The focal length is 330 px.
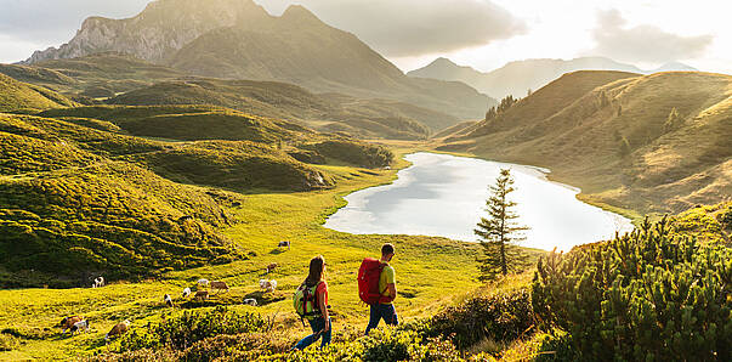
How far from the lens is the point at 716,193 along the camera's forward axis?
62.8m

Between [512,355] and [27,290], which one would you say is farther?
[27,290]

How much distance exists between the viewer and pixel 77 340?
18.1 meters

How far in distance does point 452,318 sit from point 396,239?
4528cm

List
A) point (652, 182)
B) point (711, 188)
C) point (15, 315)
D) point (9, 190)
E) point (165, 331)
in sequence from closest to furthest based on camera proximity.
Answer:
point (165, 331)
point (15, 315)
point (9, 190)
point (711, 188)
point (652, 182)

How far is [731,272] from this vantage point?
616cm

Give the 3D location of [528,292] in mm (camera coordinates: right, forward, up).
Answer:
(5516, 11062, -3767)

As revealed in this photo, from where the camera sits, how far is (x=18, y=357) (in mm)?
15844

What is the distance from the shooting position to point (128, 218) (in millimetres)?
39594

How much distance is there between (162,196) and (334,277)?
34673 mm

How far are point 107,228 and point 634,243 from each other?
4545 centimetres

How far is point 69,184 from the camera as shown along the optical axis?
40531 millimetres

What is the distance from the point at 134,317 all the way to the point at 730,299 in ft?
92.1

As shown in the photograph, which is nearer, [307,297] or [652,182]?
[307,297]

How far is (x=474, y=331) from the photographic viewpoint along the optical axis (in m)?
10.4

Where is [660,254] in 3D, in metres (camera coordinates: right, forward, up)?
(8.14, 9.00, -2.03)

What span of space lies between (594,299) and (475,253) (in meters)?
45.4

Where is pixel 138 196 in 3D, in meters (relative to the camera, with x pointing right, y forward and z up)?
(-31.88, 45.81, -2.13)

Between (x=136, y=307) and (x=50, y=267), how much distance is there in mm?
13590

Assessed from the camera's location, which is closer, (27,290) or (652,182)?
(27,290)

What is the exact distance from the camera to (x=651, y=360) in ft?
17.6

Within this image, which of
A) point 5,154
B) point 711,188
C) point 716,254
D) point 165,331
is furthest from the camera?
point 711,188

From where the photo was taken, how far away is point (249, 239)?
50.2 meters
